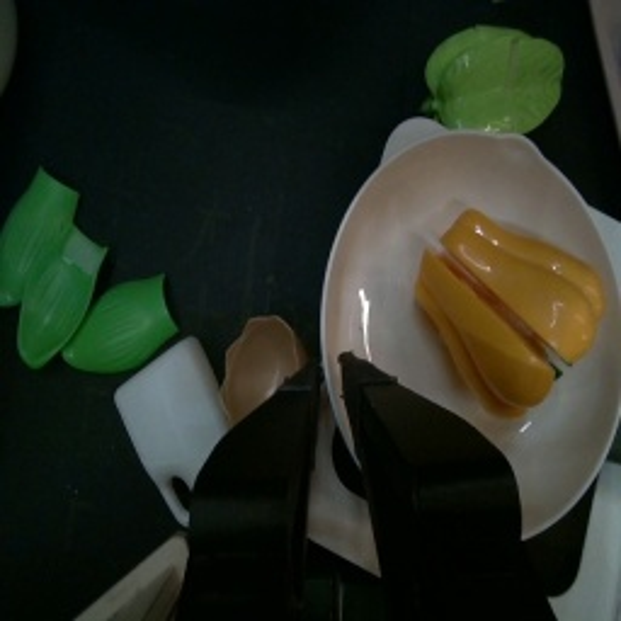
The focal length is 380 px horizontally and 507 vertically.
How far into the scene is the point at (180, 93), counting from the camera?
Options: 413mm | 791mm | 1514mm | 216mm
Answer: 216mm
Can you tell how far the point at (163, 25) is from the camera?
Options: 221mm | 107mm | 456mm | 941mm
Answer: 221mm
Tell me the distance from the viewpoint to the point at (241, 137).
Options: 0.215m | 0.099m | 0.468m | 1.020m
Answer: 0.215m
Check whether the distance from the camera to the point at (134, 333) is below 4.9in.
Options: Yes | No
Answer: No
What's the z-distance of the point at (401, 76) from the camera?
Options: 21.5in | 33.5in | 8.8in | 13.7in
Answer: 8.8in
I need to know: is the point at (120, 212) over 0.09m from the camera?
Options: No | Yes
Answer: Yes
